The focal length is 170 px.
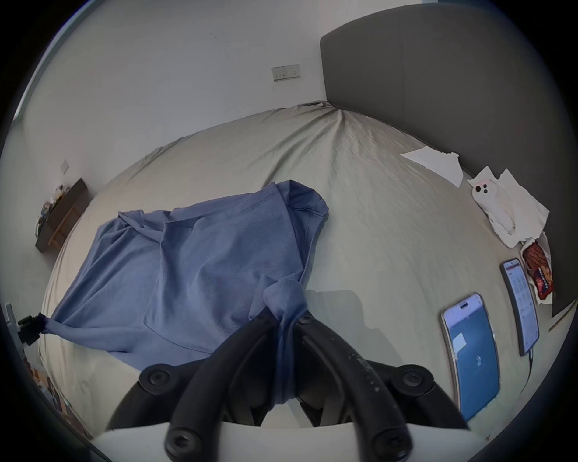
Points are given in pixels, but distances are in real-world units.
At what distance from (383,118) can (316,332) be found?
76.1 cm

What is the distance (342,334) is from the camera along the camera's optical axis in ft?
0.458

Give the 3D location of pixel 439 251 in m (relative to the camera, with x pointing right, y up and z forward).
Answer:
(0.199, -0.027, 0.172)

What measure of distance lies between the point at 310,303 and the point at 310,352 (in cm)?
10.1

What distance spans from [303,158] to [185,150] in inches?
25.42

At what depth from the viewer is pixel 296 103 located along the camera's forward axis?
97.3 centimetres

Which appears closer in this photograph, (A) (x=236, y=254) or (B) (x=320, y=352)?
(B) (x=320, y=352)

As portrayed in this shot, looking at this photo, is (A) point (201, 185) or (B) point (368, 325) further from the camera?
(A) point (201, 185)

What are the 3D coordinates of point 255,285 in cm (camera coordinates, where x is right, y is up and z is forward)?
(-3.3, -5.3, 16.2)

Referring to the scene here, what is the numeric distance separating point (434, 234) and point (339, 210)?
0.149 meters

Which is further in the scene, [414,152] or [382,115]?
[382,115]

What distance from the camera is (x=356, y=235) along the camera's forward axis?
21.3 cm

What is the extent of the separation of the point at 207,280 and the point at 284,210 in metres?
0.118

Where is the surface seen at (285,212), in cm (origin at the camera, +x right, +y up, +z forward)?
(-0.4, 2.2, 20.5)

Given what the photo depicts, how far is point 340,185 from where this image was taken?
28.7cm

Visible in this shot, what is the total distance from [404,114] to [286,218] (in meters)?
0.586

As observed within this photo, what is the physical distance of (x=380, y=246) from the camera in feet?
0.642

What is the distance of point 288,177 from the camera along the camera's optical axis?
0.327 metres

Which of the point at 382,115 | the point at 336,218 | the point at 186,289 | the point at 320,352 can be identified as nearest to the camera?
the point at 320,352

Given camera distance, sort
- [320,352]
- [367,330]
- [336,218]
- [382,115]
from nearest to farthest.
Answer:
[320,352] → [367,330] → [336,218] → [382,115]

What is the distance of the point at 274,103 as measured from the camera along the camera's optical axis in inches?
37.46

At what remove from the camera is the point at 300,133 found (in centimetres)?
50.0

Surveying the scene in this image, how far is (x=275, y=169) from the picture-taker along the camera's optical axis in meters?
0.356
